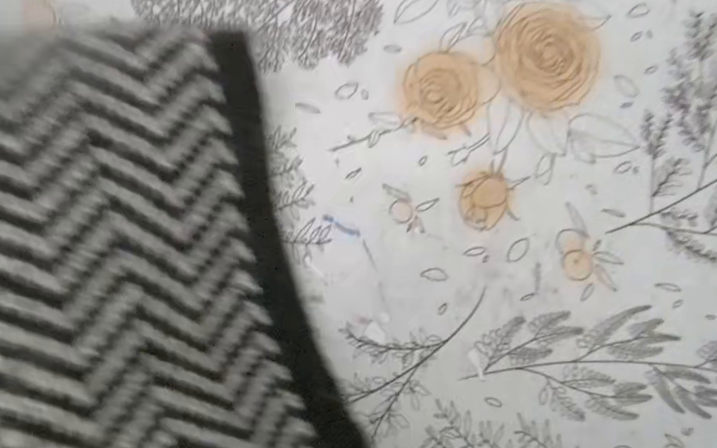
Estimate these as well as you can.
Measured in 3D, the distance from point (489,0) to point (527,280) is 9.7 centimeters.
In this image, point (489,0) is behind point (140,154) by roughly 4.3 centimeters.
Seen from the camera, point (398,218) lies further off than point (178,399) by about 3.2 centimeters.
Of point (527,280) and point (21,309), the one in front from the camera's view is point (21,309).
